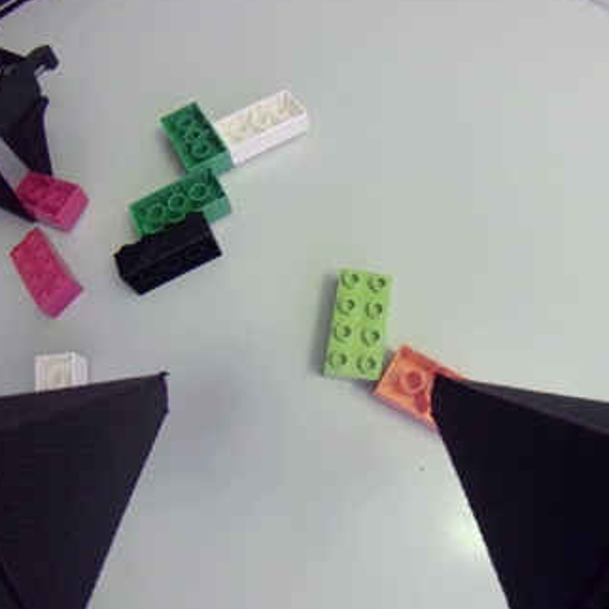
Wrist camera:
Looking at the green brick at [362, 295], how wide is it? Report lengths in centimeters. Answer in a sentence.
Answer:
For the green brick at [362, 295], the width is 3.1 centimeters.
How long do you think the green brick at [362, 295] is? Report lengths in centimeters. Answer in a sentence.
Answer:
The span of the green brick at [362, 295] along its longest direction is 6.1 centimeters.
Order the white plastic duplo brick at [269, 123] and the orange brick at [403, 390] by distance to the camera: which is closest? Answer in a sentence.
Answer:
Weighing the white plastic duplo brick at [269, 123] against the orange brick at [403, 390] for camera distance, the nearer is the orange brick.
